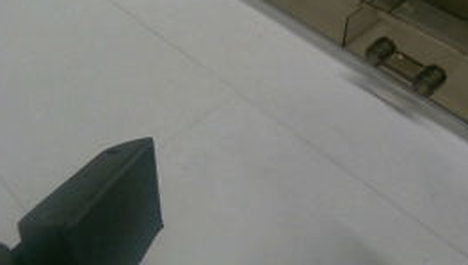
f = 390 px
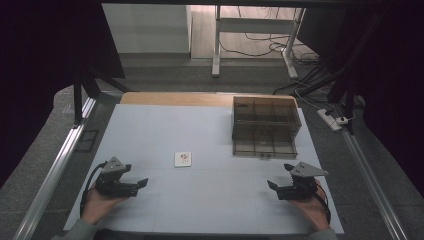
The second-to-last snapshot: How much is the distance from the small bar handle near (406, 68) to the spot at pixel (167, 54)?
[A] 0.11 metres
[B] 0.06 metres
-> [A] 0.11 metres
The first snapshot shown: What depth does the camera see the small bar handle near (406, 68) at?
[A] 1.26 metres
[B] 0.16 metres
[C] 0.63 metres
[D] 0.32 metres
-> [B] 0.16 metres
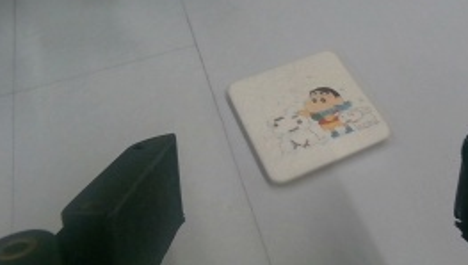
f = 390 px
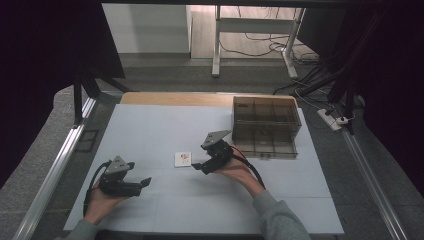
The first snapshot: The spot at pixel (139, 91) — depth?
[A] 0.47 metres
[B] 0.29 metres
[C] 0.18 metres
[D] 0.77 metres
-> [C] 0.18 metres
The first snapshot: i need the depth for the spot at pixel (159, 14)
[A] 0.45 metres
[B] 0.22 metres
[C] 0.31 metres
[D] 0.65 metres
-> [B] 0.22 metres
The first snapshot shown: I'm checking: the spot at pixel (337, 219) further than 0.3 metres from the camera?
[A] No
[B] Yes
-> [A] No
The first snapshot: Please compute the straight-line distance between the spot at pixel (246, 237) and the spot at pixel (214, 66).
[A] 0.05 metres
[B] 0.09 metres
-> [B] 0.09 metres
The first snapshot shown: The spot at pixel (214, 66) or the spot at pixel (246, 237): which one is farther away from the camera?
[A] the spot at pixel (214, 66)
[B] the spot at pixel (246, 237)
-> [A] the spot at pixel (214, 66)
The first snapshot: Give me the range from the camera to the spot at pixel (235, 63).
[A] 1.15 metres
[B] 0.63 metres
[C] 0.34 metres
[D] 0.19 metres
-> [D] 0.19 metres
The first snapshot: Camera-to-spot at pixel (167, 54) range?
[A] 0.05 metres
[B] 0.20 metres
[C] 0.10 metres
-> [B] 0.20 metres
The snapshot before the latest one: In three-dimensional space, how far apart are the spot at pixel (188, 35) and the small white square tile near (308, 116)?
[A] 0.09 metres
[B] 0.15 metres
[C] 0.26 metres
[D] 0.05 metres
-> [A] 0.09 metres
